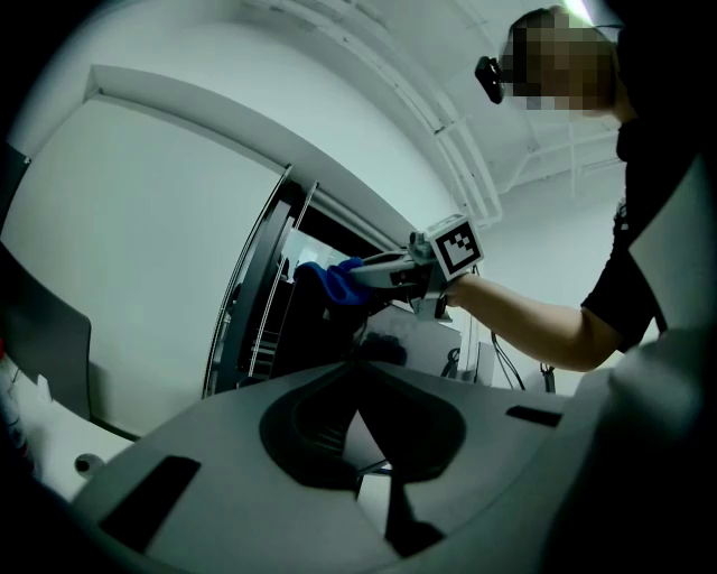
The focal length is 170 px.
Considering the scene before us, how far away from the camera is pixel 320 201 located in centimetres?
74.9

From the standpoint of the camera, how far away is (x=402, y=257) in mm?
252

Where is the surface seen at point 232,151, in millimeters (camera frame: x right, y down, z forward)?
(-481, -506, 469)

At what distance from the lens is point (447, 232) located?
0.614 ft

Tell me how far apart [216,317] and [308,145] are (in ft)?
2.254

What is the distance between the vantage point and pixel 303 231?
818 millimetres

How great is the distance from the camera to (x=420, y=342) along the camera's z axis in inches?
14.22

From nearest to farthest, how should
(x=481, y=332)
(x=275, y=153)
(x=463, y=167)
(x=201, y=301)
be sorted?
(x=201, y=301), (x=275, y=153), (x=463, y=167), (x=481, y=332)

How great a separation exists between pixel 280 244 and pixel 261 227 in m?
0.108

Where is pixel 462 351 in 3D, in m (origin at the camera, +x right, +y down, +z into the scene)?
(0.928, 0.614, 1.272)

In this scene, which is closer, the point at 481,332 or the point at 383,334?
the point at 383,334

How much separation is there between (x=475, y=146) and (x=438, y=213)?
0.755 metres

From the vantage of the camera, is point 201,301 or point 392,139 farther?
point 392,139

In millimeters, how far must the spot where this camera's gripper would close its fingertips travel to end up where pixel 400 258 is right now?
181

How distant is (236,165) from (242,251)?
0.351 metres

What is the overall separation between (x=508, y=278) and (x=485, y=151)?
165.5 cm

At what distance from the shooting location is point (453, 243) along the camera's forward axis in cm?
19.0

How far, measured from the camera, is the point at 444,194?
1.469m

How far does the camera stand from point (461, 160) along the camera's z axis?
3.997ft

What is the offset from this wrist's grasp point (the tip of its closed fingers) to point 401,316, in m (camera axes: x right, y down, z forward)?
(0.082, 0.016, 0.213)

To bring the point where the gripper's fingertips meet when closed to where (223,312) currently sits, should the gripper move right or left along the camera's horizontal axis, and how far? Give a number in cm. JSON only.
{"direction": "left", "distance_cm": 42.3}

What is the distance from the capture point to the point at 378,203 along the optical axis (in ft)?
2.567

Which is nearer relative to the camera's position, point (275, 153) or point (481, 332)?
point (275, 153)

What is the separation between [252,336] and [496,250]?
8.471ft

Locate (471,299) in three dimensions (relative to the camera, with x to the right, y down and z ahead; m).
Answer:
(0.168, 0.027, 0.218)

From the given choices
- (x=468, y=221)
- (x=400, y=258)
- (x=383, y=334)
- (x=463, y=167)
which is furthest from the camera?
(x=463, y=167)

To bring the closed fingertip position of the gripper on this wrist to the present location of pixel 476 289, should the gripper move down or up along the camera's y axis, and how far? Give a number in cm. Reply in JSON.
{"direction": "up", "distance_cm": 4.1}
